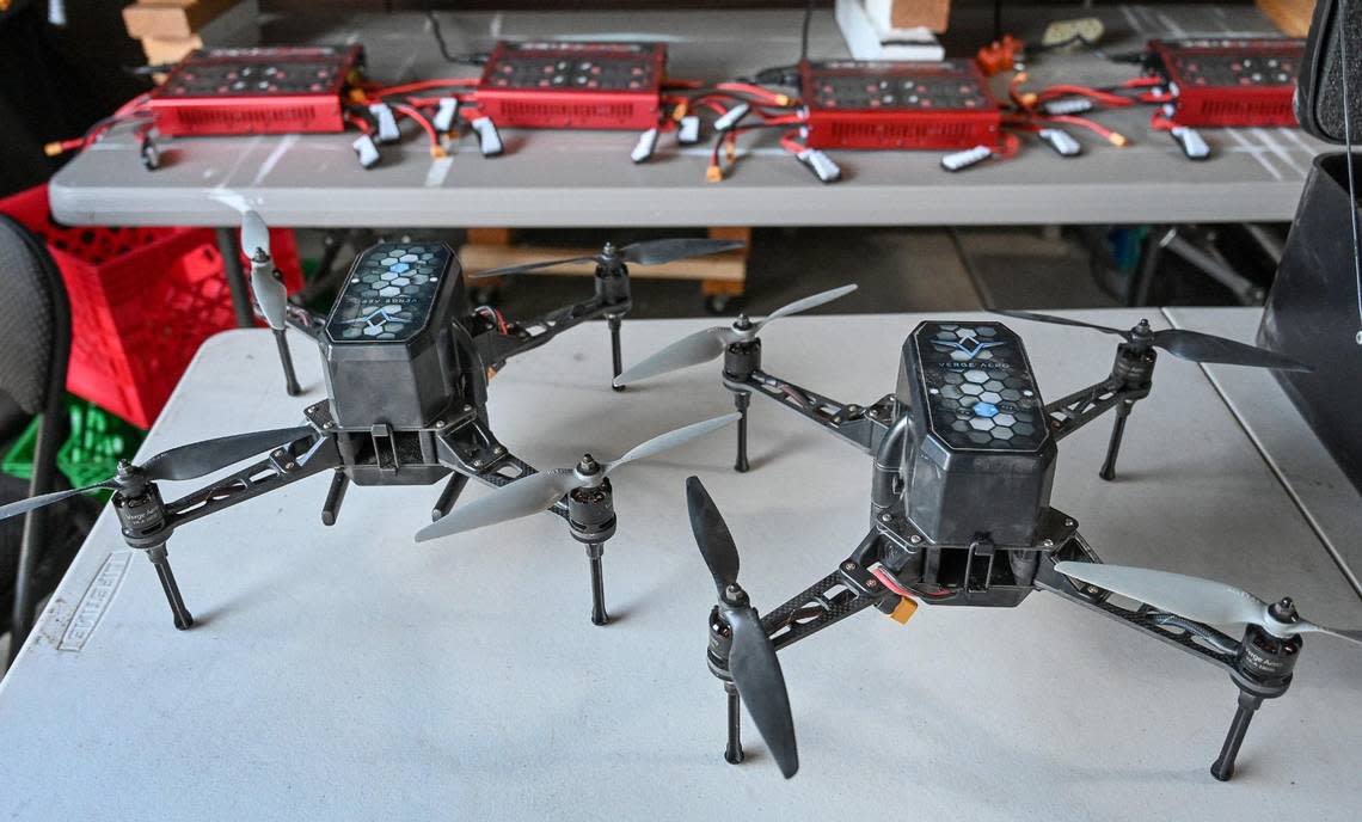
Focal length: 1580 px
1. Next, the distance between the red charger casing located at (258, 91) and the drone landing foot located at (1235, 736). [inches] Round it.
about 47 inches
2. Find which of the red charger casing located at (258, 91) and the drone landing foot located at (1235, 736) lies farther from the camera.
the red charger casing
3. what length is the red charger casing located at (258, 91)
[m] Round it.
about 0.23 metres
